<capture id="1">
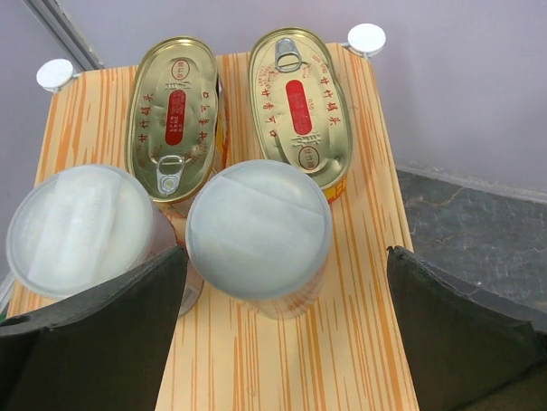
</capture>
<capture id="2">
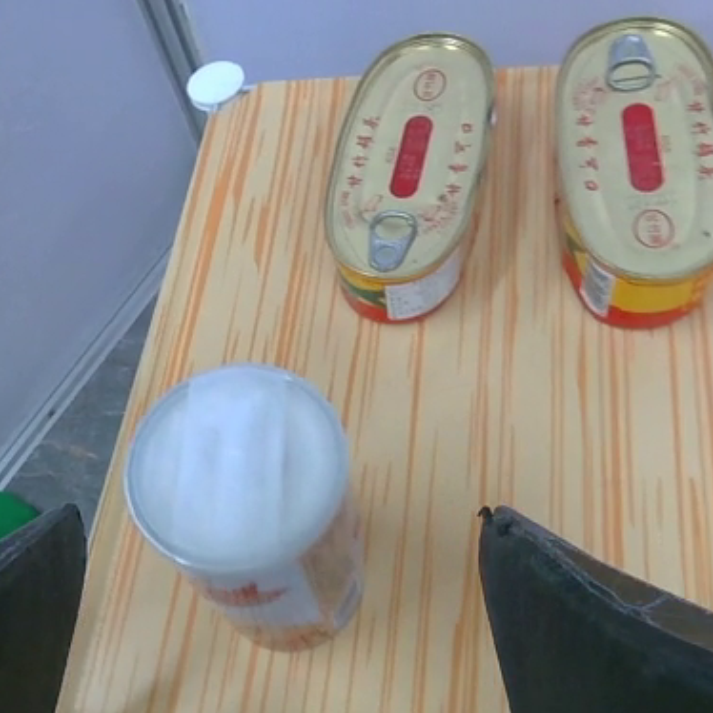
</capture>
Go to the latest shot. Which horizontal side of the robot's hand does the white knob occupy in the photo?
Left

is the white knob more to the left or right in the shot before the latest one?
Right

